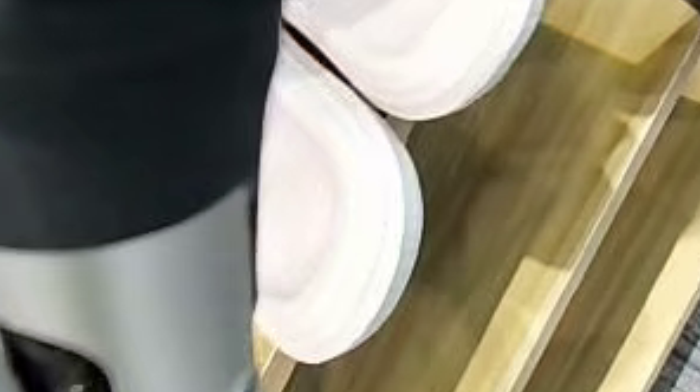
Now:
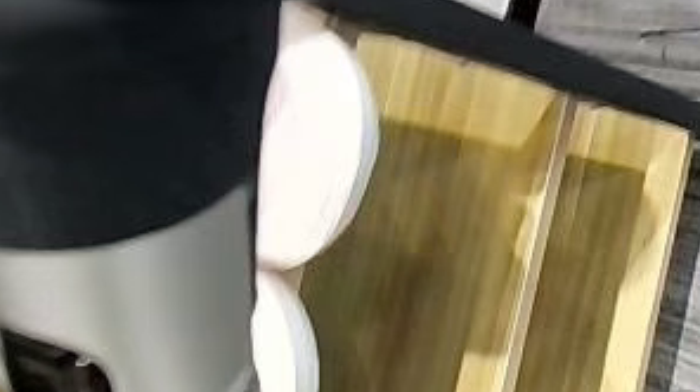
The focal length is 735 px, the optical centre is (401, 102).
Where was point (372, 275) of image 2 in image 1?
[441, 158]
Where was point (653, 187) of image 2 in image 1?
out of view
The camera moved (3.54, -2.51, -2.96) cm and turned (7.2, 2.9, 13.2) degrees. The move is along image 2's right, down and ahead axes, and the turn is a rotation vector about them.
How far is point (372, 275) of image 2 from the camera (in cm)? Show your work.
In image 1: (441, 158)
Lens distortion: small
With the camera's turn undone = (441, 158) rotated by (-7.2, -2.9, -13.2) degrees = (427, 245)
Disparity in x = 427 − 372 = 55 px
Pixels from centre = 427 − 401 = 26 px
Depth = (focal length × move right − pixels from centre × move ahead) / disparity = (735 × 3.54 − 26 × (-2.96)) / 55 = (2601.9 − (-76.96)) / 55 = 2678.86 / 55 = 48.7 cm
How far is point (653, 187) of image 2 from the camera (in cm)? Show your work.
In image 1: out of view, so can't triangulate
Depth by eye ≈ 58.5 cm
